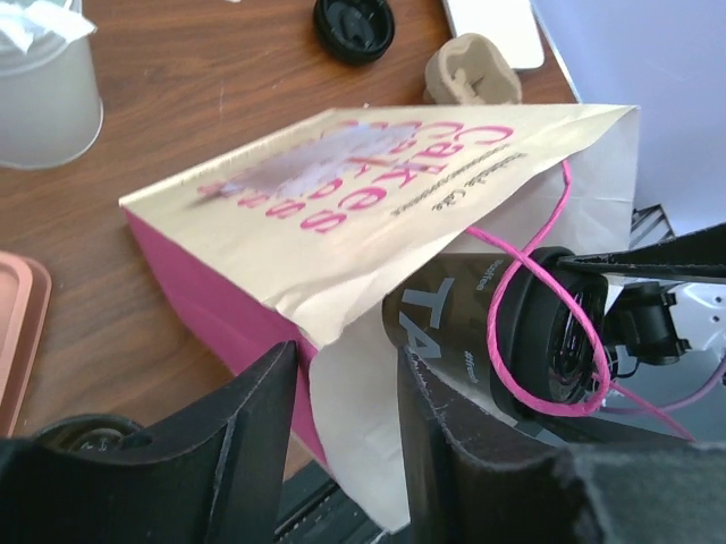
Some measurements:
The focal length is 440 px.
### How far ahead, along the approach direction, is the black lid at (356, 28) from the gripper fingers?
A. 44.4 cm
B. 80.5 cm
A

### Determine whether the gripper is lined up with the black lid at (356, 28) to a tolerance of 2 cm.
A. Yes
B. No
B

